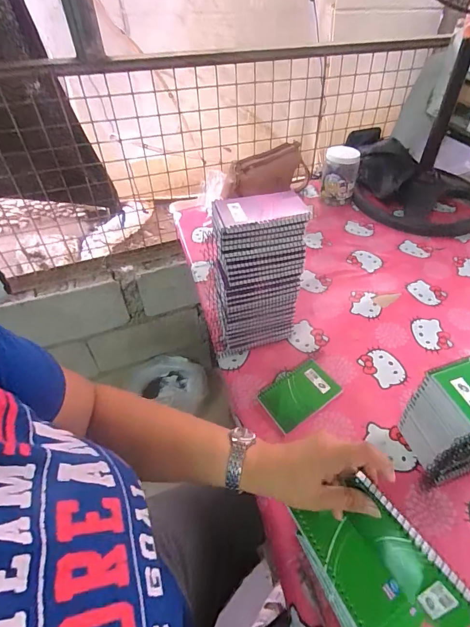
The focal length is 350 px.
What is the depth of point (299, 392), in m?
0.61
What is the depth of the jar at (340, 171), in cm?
108.3
